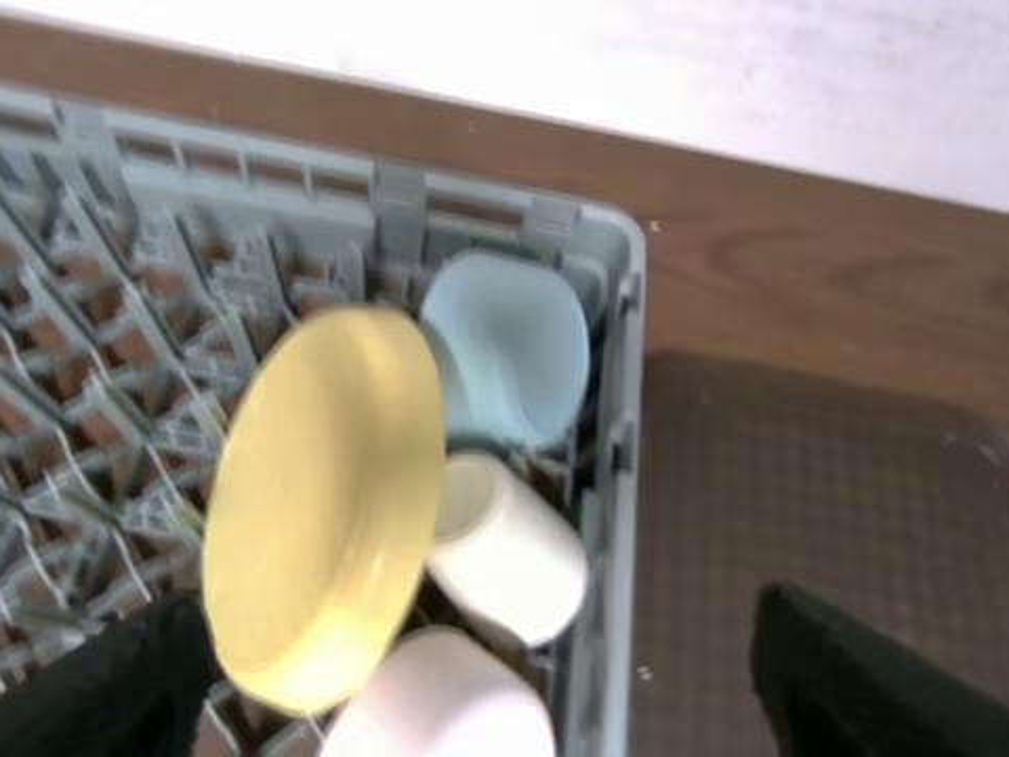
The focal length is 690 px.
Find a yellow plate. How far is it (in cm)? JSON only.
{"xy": [331, 472], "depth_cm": 27.0}
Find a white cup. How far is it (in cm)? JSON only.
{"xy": [507, 549], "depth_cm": 31.0}
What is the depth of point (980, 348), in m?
0.527
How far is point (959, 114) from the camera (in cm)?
51.7
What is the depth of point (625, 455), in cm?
35.0
